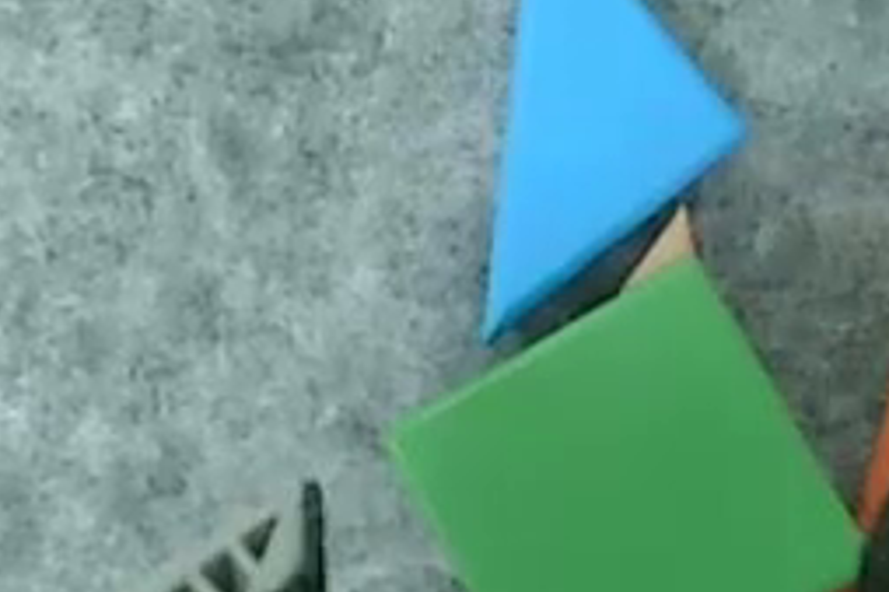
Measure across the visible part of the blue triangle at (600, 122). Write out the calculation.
True span ≈ 2.2 cm
Endpoints: (504, 111), (740, 139)
Span in pixels = √((740 − 504)² + (139 − 111)²) = 238 px
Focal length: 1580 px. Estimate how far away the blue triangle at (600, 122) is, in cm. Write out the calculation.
Distance = focal length × true span / span in pixels = 1580 × 2.2 / 238 = 14.6 cm
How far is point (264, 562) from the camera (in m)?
0.116
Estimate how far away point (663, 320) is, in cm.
14.0
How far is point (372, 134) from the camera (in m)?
0.153
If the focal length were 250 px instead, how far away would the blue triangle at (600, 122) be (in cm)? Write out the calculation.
Distance = focal length × true span / span in pixels = 250 × 2.2 / 238 = 2.3 cm
